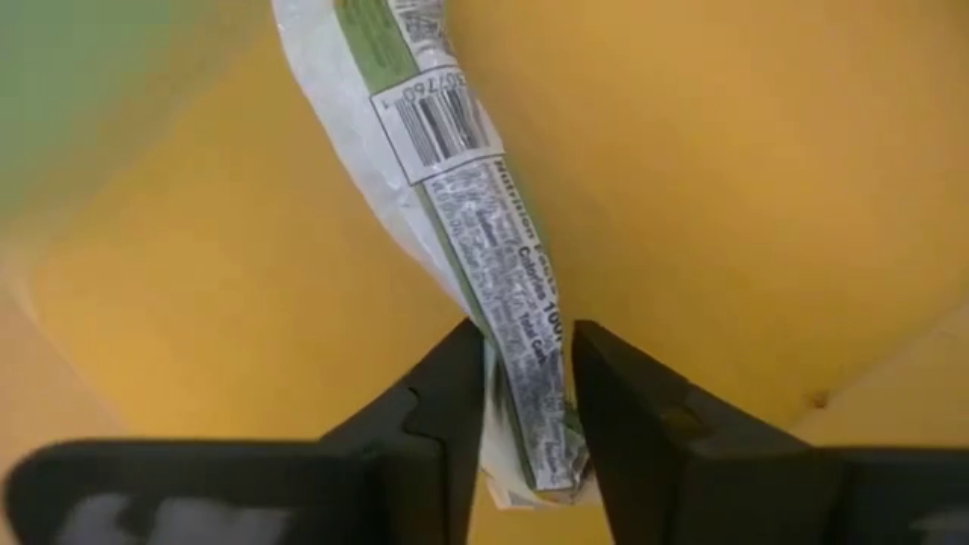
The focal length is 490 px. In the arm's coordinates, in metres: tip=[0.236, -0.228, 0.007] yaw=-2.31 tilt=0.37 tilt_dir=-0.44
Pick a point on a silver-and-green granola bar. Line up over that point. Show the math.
Silver-and-green granola bar: at (456, 168)
Spot straight below the gripper: (531, 350)
Error right in the image ≈ -0.015 m
Error up in the image ≈ 0.038 m
Image right, in the arm's axes = (cos(yaw), sin(yaw)) = (cos(-2.31), sin(-2.31)) = (-0.674, -0.739)
Image up, in the arm's axes = (-sin(yaw), cos(yaw)) = (0.739, -0.674)
Move = error right × image right + error up × image up = -0.015 × (-0.674, -0.739) + 0.038 × (0.739, -0.674) = (0.038, -0.015) m
New position = tip + move = (0.236, -0.228) + (0.038, -0.015) = (0.274, -0.243) m
Length of the move = √(0.038² + (-0.015)²) = 0.041 m
Already lined up (within 0.02 m)? 0.041 ≥ 0.02, so no
